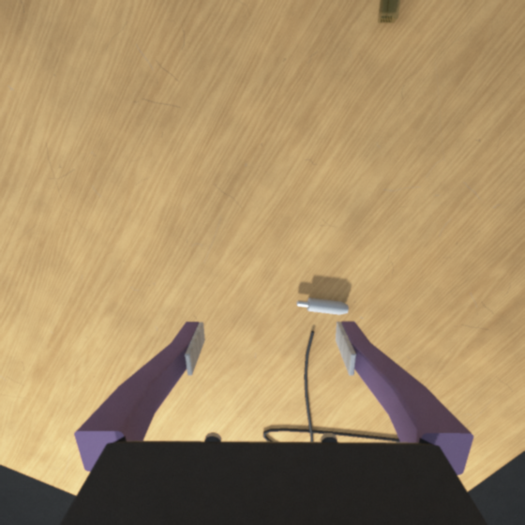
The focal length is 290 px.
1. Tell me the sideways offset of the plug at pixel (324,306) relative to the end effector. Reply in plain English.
To line the gripper up with the plug at pixel (324,306), it needs to move 2.0 inches to the right.
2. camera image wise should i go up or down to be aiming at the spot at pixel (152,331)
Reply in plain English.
Per the wrist feed, pointing the jaws at the spot at pixel (152,331) needs a move down.
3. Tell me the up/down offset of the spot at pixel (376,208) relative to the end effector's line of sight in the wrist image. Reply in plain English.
Seen from the wrist camera, the spot at pixel (376,208) sits off the gripper axis vertically, at 2.2 inches up.
